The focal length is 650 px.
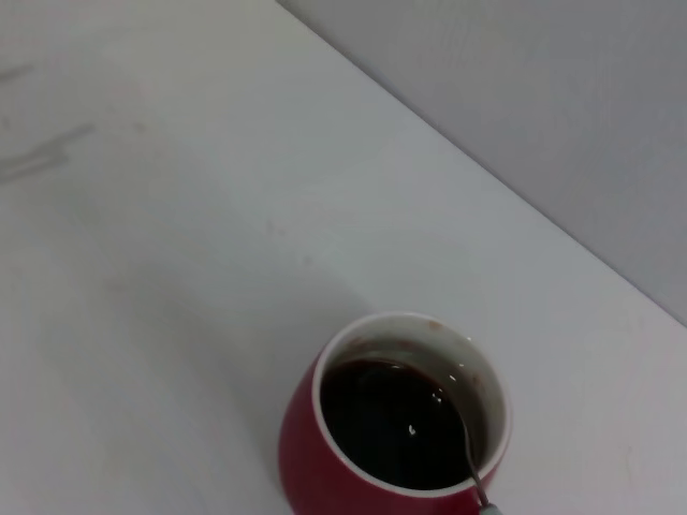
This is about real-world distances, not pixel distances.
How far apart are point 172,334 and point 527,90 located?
0.25m

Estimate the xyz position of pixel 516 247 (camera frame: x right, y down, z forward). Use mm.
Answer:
(108, -8, 425)

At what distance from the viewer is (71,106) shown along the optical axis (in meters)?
0.42

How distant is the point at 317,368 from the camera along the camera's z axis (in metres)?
0.25

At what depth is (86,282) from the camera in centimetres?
35.0

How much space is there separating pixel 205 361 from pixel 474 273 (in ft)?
0.57

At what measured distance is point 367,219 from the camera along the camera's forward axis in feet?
1.36

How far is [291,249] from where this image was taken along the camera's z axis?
388 mm

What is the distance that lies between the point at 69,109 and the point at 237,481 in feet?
0.86

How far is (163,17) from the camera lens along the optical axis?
0.49 metres

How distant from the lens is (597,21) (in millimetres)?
339

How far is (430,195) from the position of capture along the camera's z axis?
1.435ft

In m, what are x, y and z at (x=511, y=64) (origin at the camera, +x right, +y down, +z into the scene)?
(0.096, -0.117, 0.393)

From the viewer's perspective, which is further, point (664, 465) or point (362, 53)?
point (362, 53)

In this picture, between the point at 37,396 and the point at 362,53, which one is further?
the point at 362,53

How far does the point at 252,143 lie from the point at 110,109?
0.09 metres

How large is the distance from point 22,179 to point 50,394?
0.14 meters

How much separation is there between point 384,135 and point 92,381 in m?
0.26

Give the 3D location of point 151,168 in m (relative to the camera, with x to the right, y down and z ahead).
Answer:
(-0.123, -0.056, 0.404)

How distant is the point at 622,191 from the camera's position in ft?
1.28
